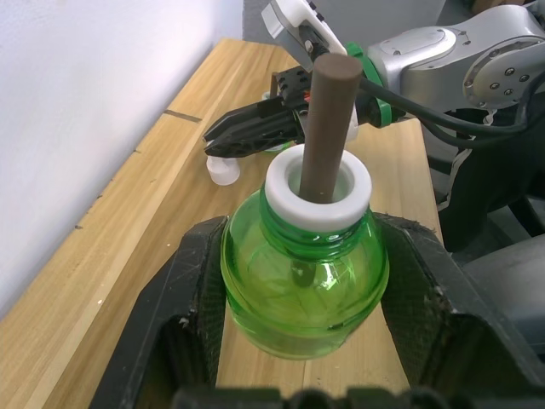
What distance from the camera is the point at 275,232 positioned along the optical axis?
0.071 m

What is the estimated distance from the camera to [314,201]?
0.071 metres

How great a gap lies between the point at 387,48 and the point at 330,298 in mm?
224

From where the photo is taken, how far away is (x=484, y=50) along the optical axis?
21.8 centimetres

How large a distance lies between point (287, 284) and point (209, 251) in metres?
0.019

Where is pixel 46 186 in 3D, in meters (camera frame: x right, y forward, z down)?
(-0.160, 0.236, -0.011)

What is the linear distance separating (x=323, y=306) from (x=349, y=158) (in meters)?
0.033

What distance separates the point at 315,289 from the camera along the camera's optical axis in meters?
0.072

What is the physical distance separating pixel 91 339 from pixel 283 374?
115 mm

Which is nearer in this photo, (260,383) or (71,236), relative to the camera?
(260,383)

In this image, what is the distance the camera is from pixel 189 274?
67mm

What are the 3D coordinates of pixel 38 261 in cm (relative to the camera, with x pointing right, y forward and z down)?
(-16.8, 23.9, 4.3)

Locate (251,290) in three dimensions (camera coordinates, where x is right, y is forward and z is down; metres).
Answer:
(-0.005, 0.075, 0.020)

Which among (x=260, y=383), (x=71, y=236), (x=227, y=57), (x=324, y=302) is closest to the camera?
(x=324, y=302)

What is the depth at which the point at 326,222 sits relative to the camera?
0.064m

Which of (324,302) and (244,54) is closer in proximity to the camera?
(324,302)

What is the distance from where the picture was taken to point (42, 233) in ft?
0.780

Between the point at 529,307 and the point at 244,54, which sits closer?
the point at 529,307

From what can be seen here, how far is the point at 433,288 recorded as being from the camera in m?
0.063

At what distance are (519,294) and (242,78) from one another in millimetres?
390

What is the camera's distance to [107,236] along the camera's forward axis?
25.0 cm

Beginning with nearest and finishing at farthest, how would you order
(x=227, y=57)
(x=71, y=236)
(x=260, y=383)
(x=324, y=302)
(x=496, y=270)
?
1. (x=324, y=302)
2. (x=260, y=383)
3. (x=71, y=236)
4. (x=496, y=270)
5. (x=227, y=57)
